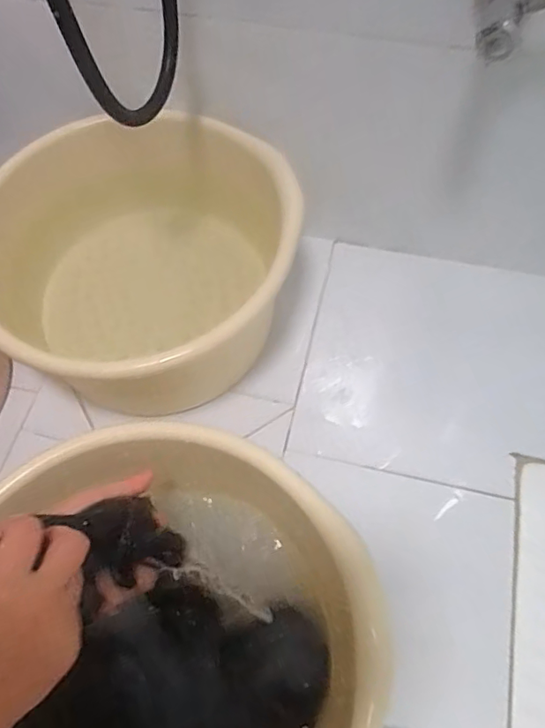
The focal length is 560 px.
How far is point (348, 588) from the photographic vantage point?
403mm

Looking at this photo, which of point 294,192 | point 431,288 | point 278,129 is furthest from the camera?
point 431,288

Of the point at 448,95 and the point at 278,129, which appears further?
the point at 278,129

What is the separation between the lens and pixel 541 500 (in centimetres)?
59.5

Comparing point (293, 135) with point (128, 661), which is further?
point (293, 135)

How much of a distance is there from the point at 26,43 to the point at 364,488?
64.3 centimetres

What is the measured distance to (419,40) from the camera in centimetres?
51.6

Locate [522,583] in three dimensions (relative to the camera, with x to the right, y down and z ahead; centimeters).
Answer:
(25.0, 21.9, 56.4)

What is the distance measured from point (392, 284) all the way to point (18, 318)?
468mm

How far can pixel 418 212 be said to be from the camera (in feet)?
2.295

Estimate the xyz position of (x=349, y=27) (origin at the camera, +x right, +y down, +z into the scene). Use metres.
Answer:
(0.071, -0.311, 0.514)

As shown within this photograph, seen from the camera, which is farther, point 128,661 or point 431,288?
point 431,288

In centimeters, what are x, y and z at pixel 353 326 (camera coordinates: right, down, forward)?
(10.4, -4.8, 71.9)

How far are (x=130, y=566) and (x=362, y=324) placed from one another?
43.2 centimetres

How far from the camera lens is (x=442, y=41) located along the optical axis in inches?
20.27

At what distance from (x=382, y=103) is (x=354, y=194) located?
0.129m

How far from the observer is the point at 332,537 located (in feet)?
1.360

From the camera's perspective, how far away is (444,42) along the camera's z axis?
0.515 metres

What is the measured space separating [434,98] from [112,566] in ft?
1.728

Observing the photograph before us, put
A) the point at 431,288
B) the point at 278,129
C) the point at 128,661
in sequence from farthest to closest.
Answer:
the point at 431,288, the point at 278,129, the point at 128,661

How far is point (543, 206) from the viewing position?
65.0 centimetres

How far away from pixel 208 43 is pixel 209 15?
0.089 feet

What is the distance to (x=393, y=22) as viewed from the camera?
0.506 m
